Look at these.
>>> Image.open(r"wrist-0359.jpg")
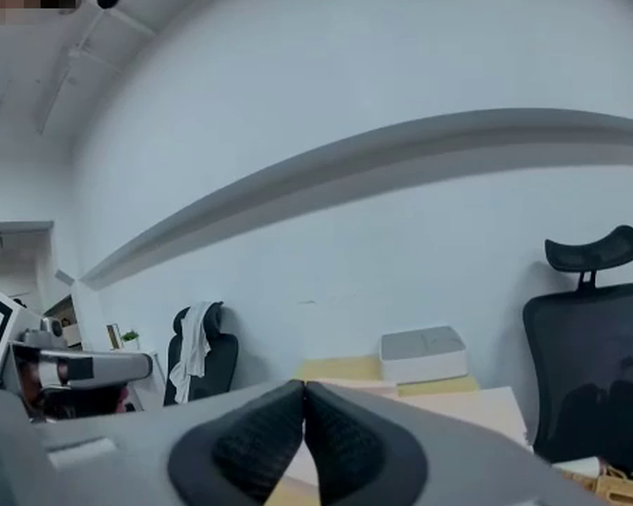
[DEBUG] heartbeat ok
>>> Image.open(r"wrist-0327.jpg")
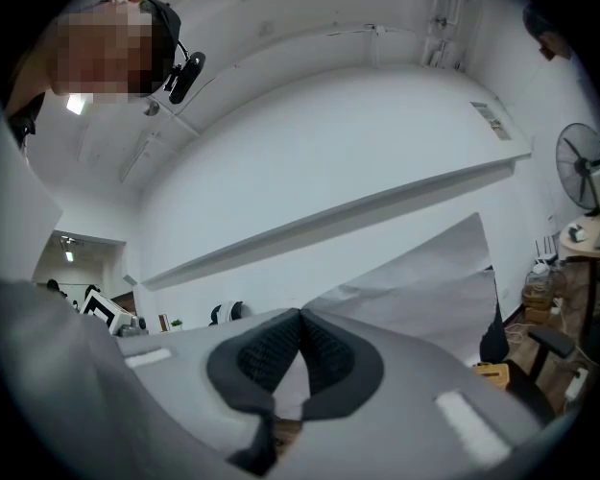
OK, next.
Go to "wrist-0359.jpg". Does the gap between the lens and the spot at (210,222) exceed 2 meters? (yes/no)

No

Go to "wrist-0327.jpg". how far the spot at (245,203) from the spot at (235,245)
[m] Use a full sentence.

The spot at (245,203) and the spot at (235,245) are 0.347 meters apart.

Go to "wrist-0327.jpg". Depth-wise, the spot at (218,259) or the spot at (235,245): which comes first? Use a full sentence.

In the comparison between the spot at (218,259) and the spot at (235,245), the closer to the camera is the spot at (235,245).

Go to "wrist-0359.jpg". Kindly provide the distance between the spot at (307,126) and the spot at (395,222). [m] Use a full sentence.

The distance separating the spot at (307,126) and the spot at (395,222) is roughly 0.458 meters.

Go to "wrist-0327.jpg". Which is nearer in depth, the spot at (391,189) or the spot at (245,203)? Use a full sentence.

Out of the spot at (391,189) and the spot at (245,203), closest to the camera is the spot at (391,189).

